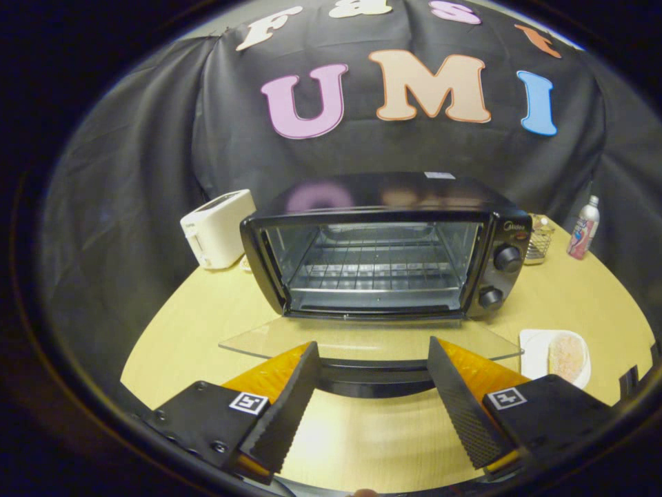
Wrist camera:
Query: When you look at this photo, can you tell me which of the two, the spot at (505,391) or the spot at (292,193), is positioned farther away from the camera that took it?
(A) the spot at (292,193)
(B) the spot at (505,391)
Result: A
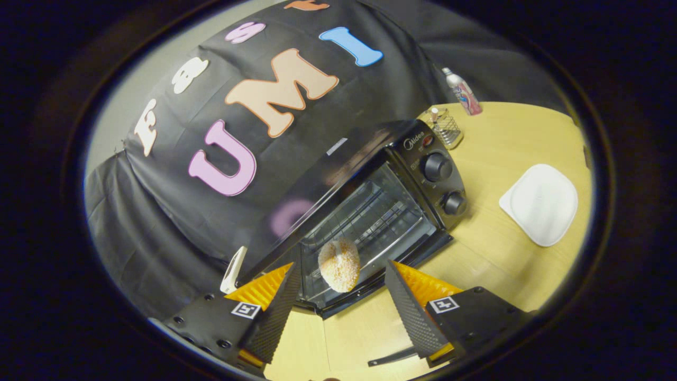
Query: When you look at this photo, can you tell me which of the two, the spot at (298,162) or the spot at (425,137), is positioned farther away from the camera that took it?
(A) the spot at (298,162)
(B) the spot at (425,137)
Result: A
